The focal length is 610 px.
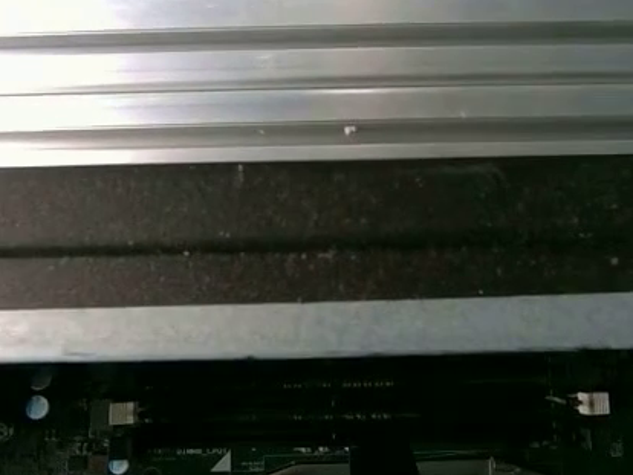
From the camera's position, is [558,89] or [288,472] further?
[558,89]

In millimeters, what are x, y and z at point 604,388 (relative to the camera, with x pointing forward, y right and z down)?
(197, 95, 50)

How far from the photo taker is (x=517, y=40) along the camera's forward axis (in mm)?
239

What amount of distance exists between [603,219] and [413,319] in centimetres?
2.0

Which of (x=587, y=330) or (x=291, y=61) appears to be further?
(x=291, y=61)

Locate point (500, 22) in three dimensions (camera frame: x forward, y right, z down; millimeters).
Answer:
(239, 75, -88)

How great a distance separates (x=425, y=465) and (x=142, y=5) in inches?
8.05

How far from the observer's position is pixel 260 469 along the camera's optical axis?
19.9cm

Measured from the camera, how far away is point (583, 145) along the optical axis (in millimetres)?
236

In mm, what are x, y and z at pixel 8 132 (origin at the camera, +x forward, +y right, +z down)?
(241, -122, -42)

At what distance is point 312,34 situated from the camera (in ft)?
0.792

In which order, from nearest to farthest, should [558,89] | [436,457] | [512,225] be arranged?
1. [512,225]
2. [436,457]
3. [558,89]

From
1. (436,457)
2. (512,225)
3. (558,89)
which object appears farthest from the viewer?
(558,89)

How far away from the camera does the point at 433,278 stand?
0.057m

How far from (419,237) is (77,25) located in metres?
0.232

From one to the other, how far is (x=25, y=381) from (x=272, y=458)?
0.086 meters

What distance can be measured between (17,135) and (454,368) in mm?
189

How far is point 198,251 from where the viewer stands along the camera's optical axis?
0.058 m

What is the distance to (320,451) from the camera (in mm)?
198

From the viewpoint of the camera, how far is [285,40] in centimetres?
24.2

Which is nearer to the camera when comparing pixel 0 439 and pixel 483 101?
pixel 0 439

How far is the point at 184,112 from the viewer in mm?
241

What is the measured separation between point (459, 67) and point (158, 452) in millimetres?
180
